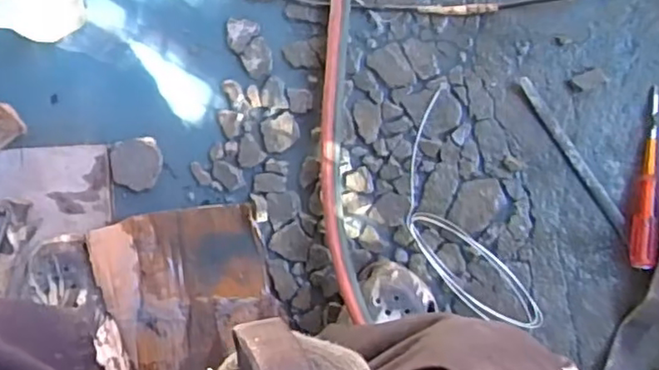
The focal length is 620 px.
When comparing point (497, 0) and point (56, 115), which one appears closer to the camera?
point (497, 0)

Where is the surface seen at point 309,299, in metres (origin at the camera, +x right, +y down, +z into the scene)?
(-0.024, 0.138, 0.742)

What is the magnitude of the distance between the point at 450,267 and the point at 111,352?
40.5 centimetres

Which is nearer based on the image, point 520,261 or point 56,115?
point 520,261

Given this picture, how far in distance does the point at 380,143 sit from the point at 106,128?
35.1 cm

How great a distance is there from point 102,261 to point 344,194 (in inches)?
11.42

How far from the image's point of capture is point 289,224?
2.439 feet

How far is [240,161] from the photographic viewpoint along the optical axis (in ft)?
2.448

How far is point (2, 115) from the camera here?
2.450 feet

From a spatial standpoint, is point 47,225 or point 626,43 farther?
point 47,225

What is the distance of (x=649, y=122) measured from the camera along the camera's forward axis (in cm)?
68.4

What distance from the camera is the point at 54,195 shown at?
0.767 meters

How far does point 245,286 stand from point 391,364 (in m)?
0.437

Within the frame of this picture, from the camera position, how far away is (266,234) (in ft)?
2.451

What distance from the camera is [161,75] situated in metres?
0.765

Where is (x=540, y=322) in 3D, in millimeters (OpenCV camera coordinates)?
(241, 156, 701)

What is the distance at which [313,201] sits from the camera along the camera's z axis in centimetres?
73.8

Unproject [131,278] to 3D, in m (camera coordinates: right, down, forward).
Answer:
(-0.239, 0.113, 0.749)

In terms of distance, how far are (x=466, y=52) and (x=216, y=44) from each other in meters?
0.300

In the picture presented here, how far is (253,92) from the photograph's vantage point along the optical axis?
0.743 meters

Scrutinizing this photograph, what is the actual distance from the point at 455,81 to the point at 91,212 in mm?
469
